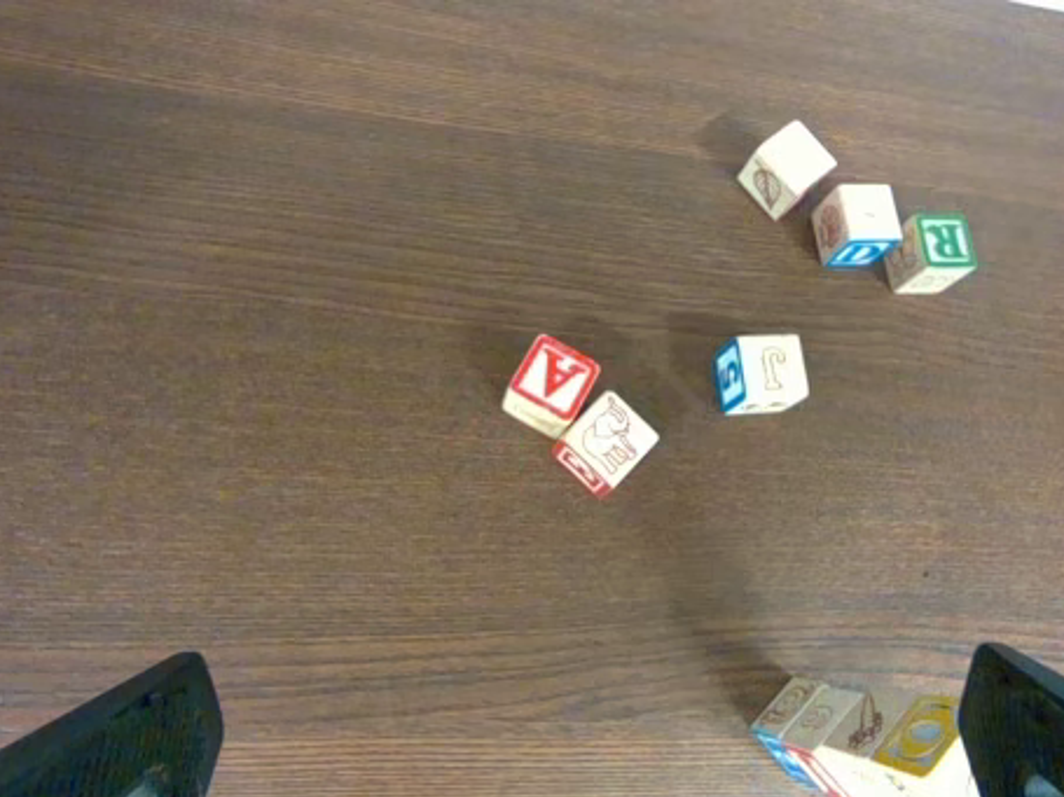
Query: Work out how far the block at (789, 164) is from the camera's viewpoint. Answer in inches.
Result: About 14.8 inches.
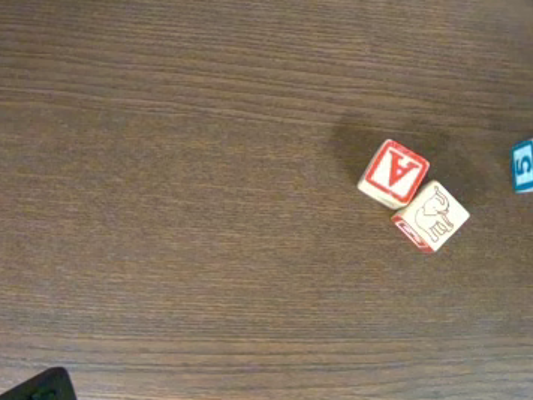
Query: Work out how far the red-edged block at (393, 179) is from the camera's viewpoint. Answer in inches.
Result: About 11.2 inches.
